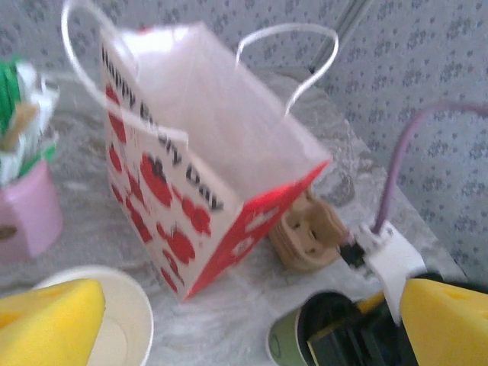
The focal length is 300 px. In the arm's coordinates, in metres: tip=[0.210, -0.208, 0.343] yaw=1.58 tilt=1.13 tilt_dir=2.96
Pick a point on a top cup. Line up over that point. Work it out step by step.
Top cup: at (126, 328)
Where the gripper would land: below the image
Error right in the image: about -0.034 m
Error up in the image: about 0.029 m
Image right, in the arm's axes = (cos(yaw), sin(yaw)) = (cos(1.58), sin(1.58)) = (-0.009, 1.000)
Image up, in the arm's axes = (-sin(yaw), cos(yaw)) = (-1.000, -0.009)
Move = error right * image right + error up * image up = -0.034 * (-0.009, 1.000) + 0.029 * (-1.000, -0.009) = (-0.029, -0.034) m
Goal = tip + move = (0.210, -0.208) + (-0.029, -0.034) = (0.181, -0.242) m
Length of the move = sqrt((-0.029)^2 + (-0.034)^2) = 0.045 m
Lined up before the move (within 0.02 m)? 0.045 >= 0.02, so no
